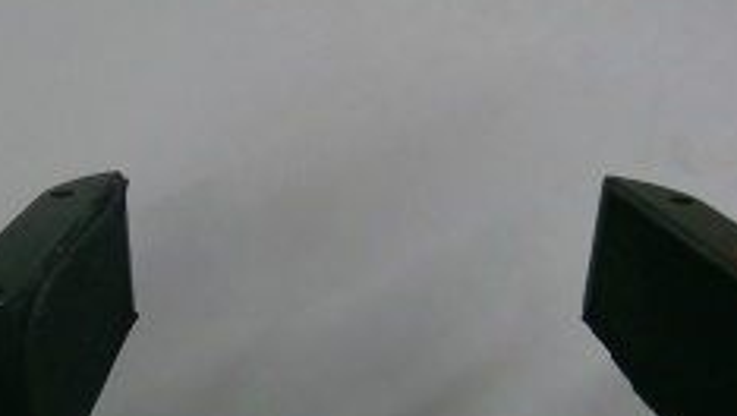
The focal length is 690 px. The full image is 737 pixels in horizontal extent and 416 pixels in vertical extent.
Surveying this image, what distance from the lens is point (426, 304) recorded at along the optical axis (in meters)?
0.139

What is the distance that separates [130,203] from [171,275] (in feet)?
0.061

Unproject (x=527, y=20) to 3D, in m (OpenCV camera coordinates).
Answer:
(0.040, -0.048, 0.178)

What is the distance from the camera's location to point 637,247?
9.3cm

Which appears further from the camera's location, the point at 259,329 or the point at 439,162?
the point at 439,162

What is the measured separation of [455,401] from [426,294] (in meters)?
0.021

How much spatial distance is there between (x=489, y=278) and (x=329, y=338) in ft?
0.117

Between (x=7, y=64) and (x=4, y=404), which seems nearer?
(x=4, y=404)

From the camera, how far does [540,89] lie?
168 mm

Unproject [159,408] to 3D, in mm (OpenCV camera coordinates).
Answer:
(-38, 36, 122)

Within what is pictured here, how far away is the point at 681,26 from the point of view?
0.185 meters

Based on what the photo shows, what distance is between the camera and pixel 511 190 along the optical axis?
0.154m

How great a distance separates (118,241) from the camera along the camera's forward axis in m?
0.086

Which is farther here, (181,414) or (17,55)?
(17,55)

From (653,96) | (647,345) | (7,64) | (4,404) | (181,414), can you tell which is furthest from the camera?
(653,96)

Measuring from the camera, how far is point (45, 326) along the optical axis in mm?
66

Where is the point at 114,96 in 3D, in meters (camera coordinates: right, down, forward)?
(-0.058, -0.025, 0.149)

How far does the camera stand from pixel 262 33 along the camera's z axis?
0.163 meters

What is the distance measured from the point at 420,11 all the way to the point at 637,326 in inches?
4.16

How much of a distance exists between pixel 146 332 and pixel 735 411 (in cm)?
9.5

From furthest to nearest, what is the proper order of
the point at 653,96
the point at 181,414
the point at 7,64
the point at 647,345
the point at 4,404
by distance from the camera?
the point at 653,96 → the point at 7,64 → the point at 181,414 → the point at 647,345 → the point at 4,404

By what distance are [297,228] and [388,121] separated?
35mm

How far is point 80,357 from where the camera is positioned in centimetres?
7.5
